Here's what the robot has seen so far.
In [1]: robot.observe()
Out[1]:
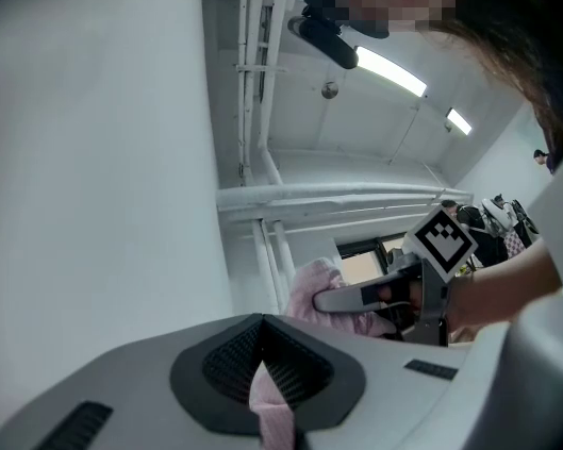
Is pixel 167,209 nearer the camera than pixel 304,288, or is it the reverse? Pixel 304,288, by the look of it.
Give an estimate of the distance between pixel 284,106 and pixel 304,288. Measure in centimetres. That's roughly 225 centimetres.
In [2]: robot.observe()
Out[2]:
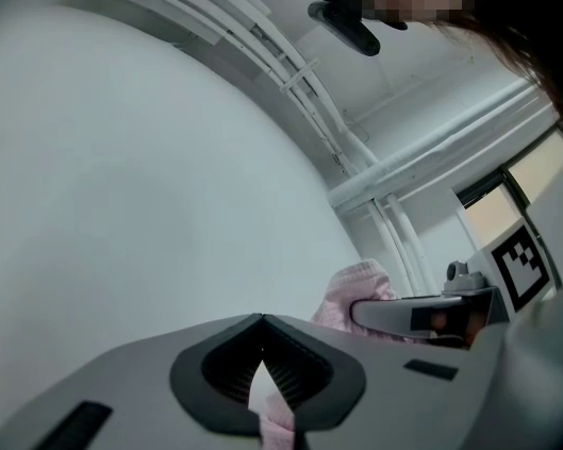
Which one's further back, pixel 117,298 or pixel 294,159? Pixel 294,159 is deeper.
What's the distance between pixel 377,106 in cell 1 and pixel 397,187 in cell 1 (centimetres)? Looks like 145 centimetres.
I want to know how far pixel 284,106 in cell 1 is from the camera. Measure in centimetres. Roughly 180 centimetres from the viewpoint.
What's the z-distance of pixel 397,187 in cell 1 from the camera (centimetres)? About 158 centimetres.
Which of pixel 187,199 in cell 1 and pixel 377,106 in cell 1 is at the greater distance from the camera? Pixel 377,106 in cell 1.
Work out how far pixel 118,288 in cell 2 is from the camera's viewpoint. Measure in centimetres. I'd say 13 centimetres.
